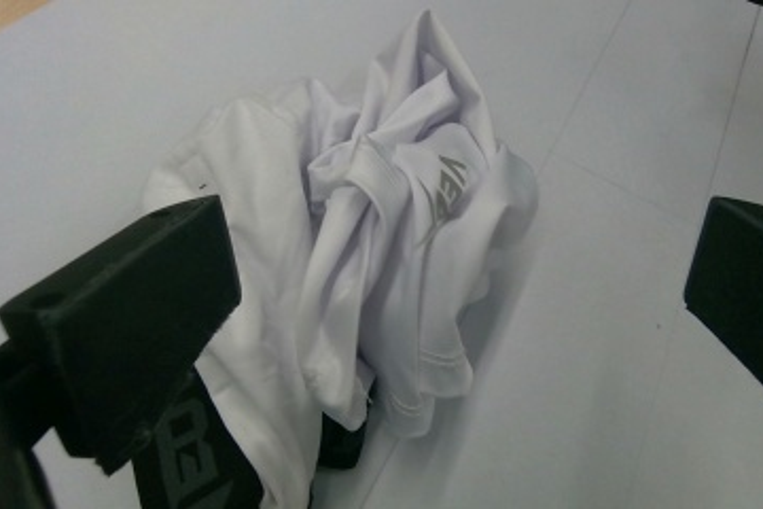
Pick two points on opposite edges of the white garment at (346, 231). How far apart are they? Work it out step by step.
True span ≈ 13.4 cm
Edge pixels: (278, 89), (431, 409)
Span in the image = √((431 - 278)² + (409 - 89)²) = 355 px
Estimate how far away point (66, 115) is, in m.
0.235
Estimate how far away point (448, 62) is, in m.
0.189
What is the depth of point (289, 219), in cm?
15.3
